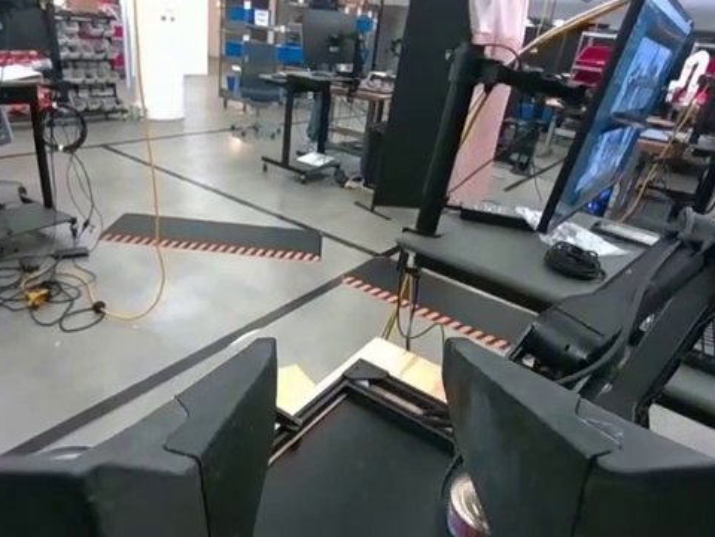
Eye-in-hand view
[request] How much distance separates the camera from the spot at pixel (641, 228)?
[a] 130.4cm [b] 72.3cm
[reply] a
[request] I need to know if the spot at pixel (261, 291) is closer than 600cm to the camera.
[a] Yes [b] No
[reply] a
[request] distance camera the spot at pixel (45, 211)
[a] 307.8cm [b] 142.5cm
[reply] a
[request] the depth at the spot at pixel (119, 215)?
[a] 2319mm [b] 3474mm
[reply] b
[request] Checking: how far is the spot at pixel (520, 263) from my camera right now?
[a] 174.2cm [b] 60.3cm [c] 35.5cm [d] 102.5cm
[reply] d
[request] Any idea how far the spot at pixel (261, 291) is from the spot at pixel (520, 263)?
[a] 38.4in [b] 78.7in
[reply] b
